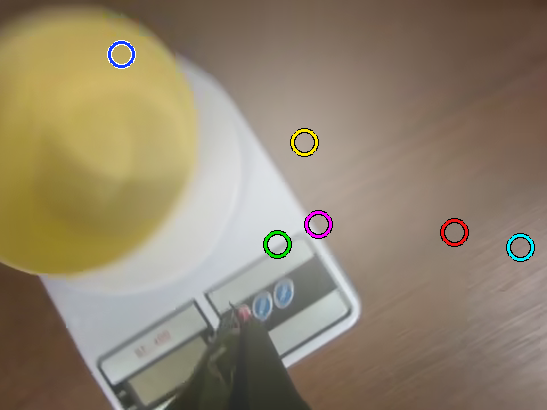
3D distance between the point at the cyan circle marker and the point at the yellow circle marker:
0.150 m
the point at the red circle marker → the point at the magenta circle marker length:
0.085 m
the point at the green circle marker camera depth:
0.215 m
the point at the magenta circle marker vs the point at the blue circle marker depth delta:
0.060 m
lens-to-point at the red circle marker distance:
0.240 m
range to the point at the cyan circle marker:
0.239 m
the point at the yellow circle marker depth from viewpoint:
0.247 m
